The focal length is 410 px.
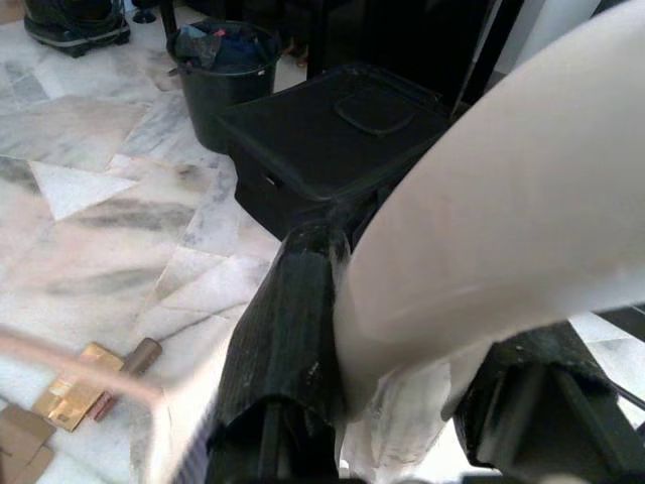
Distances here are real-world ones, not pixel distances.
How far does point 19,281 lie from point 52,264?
0.068 meters

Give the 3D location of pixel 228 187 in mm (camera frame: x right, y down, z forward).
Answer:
(-256, -130, 1091)

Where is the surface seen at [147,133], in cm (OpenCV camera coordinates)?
(-51.9, -30.1, 119.9)

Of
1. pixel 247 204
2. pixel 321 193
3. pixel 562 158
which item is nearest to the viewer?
pixel 562 158

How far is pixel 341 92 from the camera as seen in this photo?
1.001m

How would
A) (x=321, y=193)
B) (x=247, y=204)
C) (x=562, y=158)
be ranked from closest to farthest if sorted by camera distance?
(x=562, y=158)
(x=321, y=193)
(x=247, y=204)

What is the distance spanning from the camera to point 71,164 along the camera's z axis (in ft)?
3.589

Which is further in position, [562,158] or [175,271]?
[175,271]

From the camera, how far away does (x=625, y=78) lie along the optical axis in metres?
0.060

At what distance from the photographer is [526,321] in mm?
75

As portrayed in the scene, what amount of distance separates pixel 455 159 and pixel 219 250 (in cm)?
92.6

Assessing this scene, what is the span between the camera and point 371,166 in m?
0.830

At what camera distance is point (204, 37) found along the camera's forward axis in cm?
102.2

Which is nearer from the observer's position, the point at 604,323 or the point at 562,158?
the point at 562,158

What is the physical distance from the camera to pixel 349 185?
2.598ft

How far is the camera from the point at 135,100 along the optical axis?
1.295 m

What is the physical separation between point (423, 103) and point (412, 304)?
100.6 cm

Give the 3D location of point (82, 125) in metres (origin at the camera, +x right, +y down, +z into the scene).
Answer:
(-0.712, -0.324, 1.198)

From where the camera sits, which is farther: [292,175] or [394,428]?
[292,175]

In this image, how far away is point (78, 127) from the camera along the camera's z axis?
1191 mm

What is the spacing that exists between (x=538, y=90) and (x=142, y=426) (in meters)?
0.819

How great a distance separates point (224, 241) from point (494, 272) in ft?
3.106
